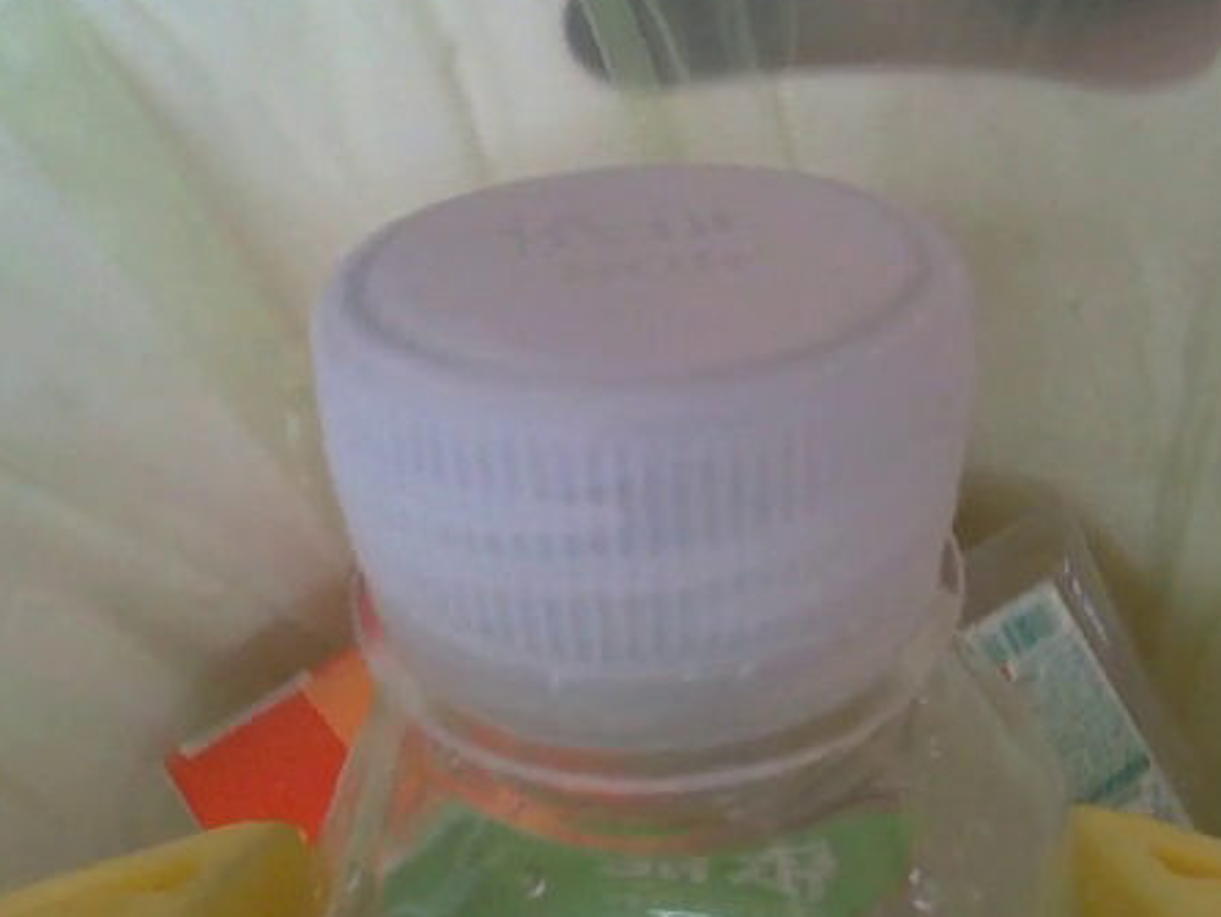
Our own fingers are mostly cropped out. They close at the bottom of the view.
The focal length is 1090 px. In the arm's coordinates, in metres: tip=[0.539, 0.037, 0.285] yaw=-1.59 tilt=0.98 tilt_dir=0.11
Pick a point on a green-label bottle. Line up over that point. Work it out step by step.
Green-label bottle: pixel (647, 439)
Where the gripper would land: (669, 873)
Gap right in the picture ≈ 0.007 m, after correcting for the viewing angle (in raw pixels, the point is left of the landing spot)
Gap up in the picture ≈ 0.018 m
Picture right, in the arm's axes = (cos(yaw), sin(yaw)) = (cos(-1.59), sin(-1.59)) = (-0.019, -1.000)
Picture up, in the arm's axes = (-sin(yaw), cos(yaw)) = (1.000, -0.019)
Move = gap right * picture right + gap up * picture up = 0.007 * (-0.019, -1.000) + 0.018 * (1.000, -0.019) = (0.018, -0.007) m
New position = tip + move = (0.539, 0.037) + (0.018, -0.007) = (0.557, 0.030) m
Length of the move = sqrt(0.018^2 + (-0.007)^2) = 0.019 m
Already lined up (within 0.02 m)? 0.019 < 0.02, so yes
